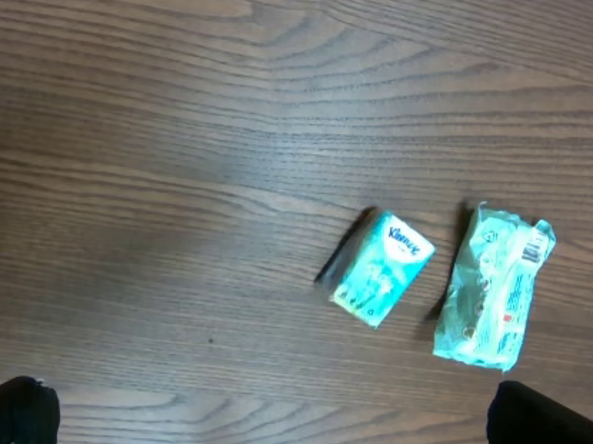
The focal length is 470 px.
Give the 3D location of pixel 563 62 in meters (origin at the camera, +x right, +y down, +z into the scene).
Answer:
(0.204, -0.122, 0.368)

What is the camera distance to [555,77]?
0.369m

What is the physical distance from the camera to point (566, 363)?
0.415m

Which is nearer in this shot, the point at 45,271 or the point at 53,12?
the point at 53,12

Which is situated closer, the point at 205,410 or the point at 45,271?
the point at 45,271

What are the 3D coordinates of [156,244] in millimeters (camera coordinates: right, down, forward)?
(-99, 16, 320)

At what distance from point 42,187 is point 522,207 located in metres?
0.358

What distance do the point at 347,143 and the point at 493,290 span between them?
0.154 meters

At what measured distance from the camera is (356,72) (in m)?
0.333

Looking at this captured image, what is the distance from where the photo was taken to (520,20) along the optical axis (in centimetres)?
35.5

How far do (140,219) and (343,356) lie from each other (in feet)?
0.614

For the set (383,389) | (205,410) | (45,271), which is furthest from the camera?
(383,389)

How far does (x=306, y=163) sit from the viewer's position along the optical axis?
1.100 feet

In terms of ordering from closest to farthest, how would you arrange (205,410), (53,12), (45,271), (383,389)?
(53,12)
(45,271)
(205,410)
(383,389)

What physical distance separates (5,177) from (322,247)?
0.728ft

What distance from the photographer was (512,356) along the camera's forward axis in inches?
14.15

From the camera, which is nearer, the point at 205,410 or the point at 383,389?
the point at 205,410

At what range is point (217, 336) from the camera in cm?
34.0

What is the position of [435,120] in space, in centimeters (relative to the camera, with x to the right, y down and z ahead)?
(10.2, -7.5, 35.2)

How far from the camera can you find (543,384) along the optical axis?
1.356 ft

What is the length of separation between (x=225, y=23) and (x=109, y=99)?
0.091m

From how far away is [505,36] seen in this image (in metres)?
0.354

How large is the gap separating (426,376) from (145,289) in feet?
0.779
